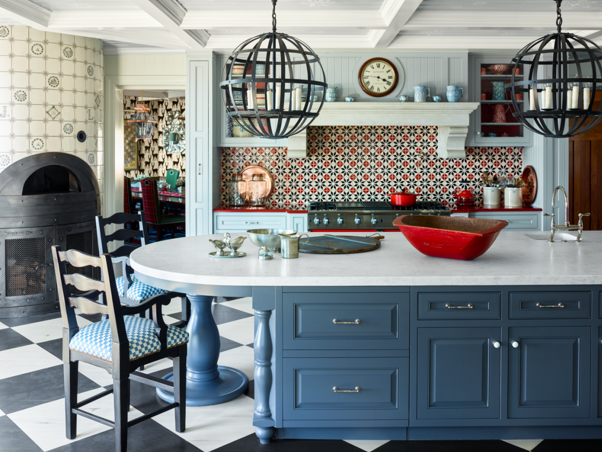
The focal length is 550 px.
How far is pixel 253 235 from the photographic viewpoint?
2.90m

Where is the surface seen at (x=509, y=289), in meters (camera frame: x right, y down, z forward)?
(0.94, 0.29, 2.48)

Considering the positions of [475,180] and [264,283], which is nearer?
[264,283]

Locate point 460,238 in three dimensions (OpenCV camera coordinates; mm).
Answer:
(761, 60, 2625)

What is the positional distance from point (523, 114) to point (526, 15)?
2111 millimetres

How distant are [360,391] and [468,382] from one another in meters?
0.50

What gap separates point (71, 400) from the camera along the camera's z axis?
104 inches

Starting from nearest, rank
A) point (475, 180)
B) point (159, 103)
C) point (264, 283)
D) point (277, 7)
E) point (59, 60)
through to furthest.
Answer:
point (264, 283)
point (277, 7)
point (59, 60)
point (475, 180)
point (159, 103)

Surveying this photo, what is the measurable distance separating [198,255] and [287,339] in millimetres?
739

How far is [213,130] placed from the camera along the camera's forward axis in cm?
559

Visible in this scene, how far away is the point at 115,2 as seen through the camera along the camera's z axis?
13.7 ft

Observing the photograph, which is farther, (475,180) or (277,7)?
(475,180)

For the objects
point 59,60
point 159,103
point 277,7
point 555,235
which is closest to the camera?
point 555,235

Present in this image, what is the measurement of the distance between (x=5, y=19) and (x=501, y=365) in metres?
4.75

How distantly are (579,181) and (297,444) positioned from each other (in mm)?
4694

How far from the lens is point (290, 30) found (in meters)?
4.71

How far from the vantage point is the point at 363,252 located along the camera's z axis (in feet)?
9.89

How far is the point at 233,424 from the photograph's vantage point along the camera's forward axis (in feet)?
9.20

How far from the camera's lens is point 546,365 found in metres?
2.53

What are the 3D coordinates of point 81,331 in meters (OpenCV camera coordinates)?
(-1.04, 0.50, 2.62)

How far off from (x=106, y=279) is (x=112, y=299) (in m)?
0.09

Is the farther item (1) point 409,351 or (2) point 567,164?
(2) point 567,164

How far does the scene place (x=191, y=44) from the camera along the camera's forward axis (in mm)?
5185
